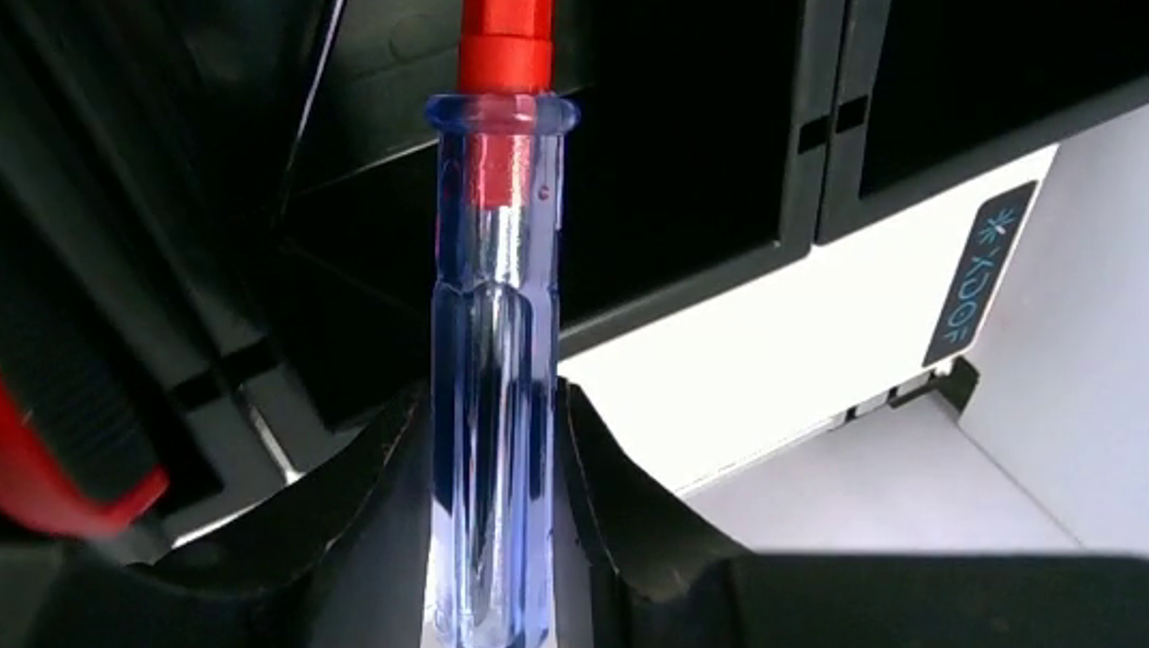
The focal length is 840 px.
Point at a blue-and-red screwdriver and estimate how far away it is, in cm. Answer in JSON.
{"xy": [502, 125], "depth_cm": 12.1}
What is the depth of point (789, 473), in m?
0.472
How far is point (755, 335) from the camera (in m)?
0.342
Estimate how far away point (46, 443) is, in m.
0.121
